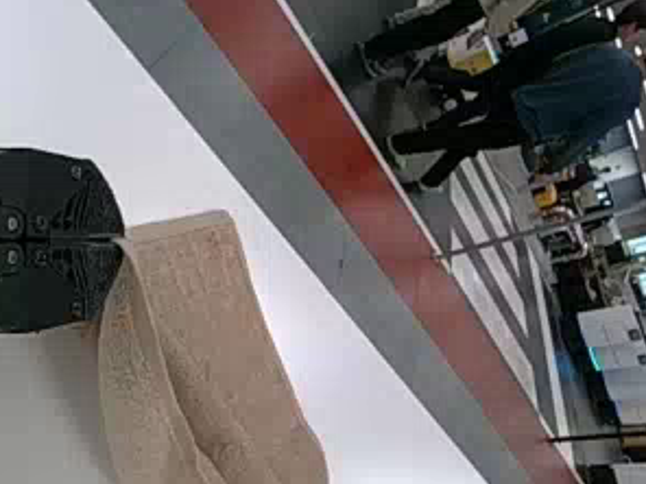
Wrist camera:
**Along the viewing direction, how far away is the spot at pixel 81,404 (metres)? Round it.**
0.28 m

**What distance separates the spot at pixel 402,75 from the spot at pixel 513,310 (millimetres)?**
2908 mm

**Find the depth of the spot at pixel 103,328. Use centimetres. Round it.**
29 cm

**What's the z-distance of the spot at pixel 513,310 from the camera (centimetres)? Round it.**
549 cm

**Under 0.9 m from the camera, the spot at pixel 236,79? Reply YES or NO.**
NO

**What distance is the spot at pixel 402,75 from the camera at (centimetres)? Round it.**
440 cm

